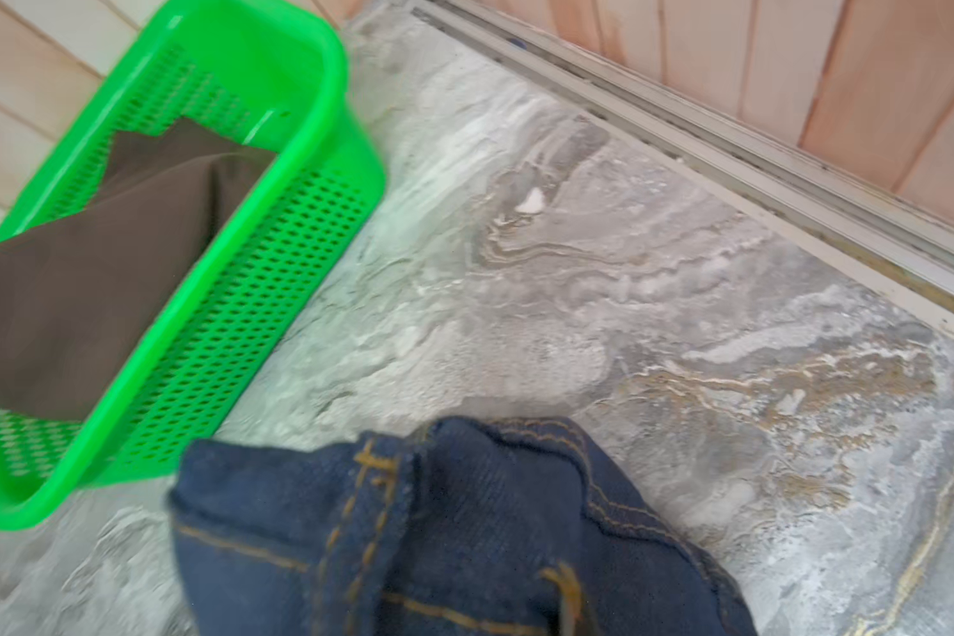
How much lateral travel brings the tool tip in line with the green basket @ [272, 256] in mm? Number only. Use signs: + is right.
-180

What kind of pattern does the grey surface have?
It has a swirling, marble-like pattern in grey and white with some golden-brown veins.

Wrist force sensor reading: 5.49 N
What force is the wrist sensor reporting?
The wrist sensor is reporting 5.49 N.

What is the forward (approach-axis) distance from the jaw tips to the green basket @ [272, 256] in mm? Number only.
239

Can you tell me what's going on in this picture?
A green plastic basket holding brown fabric sits on a marble-look surface, with a dark blue denim item in front and pinkish wood-look panels along the top.

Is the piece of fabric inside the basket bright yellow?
No, the fabric inside the basket is dark brown.

